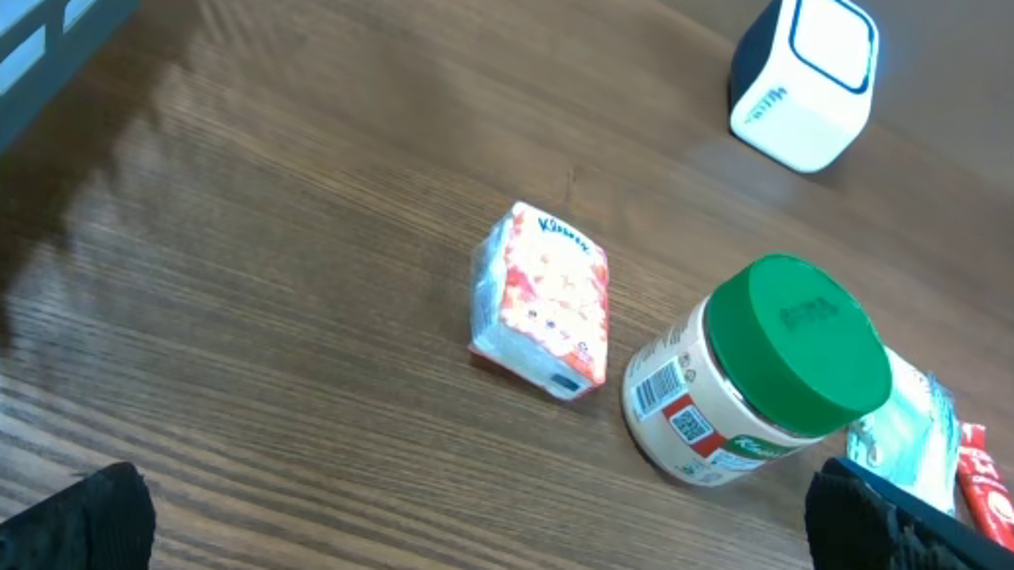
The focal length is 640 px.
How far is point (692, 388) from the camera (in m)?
0.239
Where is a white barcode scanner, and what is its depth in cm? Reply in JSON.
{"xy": [806, 54], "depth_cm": 45.3}
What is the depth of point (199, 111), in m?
0.281
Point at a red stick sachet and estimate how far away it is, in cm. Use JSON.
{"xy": [995, 513], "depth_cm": 33.1}
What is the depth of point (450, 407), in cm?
24.7
